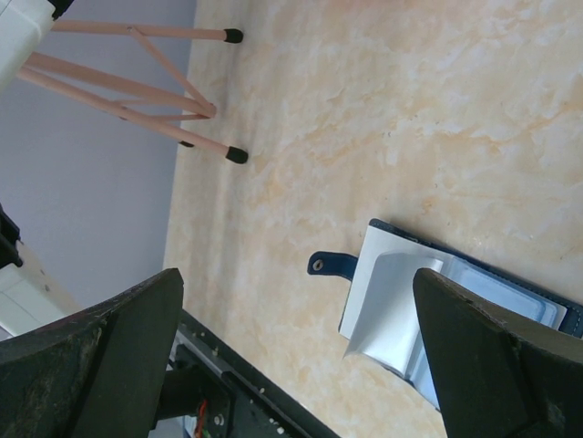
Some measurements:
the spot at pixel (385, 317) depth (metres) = 0.275
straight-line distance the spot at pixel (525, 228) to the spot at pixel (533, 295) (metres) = 0.041
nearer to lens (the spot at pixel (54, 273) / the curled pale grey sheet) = curled pale grey sheet
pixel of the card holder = (486, 284)
